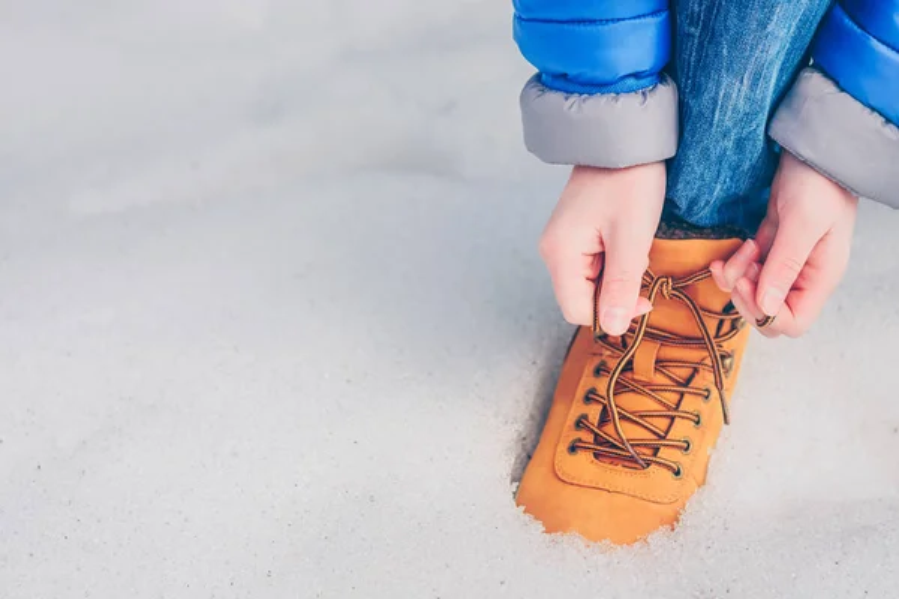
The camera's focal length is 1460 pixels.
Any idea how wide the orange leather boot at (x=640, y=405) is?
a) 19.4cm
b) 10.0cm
b
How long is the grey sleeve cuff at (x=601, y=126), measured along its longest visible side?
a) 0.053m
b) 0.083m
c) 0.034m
b
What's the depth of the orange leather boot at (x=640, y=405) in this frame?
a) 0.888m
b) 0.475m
a
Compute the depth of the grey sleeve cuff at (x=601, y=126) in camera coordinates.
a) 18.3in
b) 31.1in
b
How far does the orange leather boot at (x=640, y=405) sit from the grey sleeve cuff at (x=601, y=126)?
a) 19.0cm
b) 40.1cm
a
